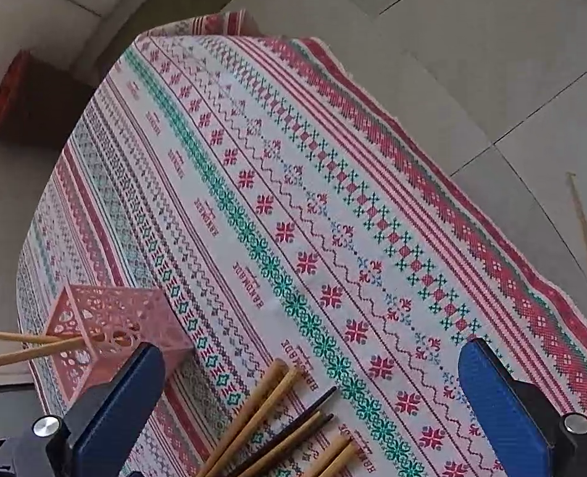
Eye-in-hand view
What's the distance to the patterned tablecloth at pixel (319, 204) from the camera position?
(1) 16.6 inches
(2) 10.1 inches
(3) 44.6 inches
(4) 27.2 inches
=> 2
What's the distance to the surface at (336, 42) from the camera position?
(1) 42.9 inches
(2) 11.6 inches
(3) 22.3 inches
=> 3
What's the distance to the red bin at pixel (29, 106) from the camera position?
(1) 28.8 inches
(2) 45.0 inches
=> 1
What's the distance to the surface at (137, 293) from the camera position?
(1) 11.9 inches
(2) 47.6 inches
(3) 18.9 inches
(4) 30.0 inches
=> 1
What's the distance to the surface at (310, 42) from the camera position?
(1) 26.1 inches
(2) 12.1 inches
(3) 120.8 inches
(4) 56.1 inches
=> 2
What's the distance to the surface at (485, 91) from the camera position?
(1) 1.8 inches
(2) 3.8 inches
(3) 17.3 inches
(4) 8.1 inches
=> 3
